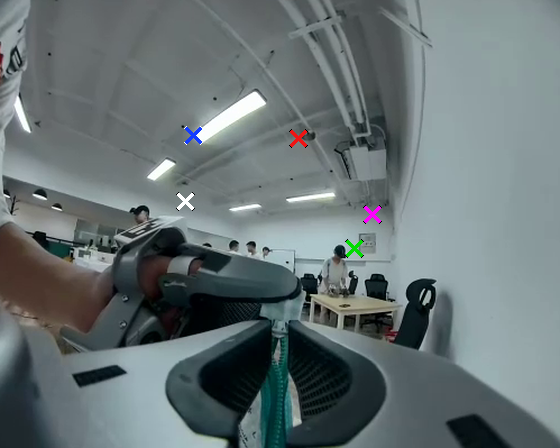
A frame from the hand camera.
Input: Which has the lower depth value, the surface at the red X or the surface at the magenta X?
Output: The surface at the red X
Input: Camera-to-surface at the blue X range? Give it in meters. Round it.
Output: 2.1 m
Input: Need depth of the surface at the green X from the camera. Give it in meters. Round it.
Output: 4.5 m
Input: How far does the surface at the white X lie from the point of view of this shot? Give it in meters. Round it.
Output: 5.3 m
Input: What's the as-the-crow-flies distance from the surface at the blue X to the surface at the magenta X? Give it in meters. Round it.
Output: 4.6 m
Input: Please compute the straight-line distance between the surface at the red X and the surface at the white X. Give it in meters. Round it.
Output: 4.4 m
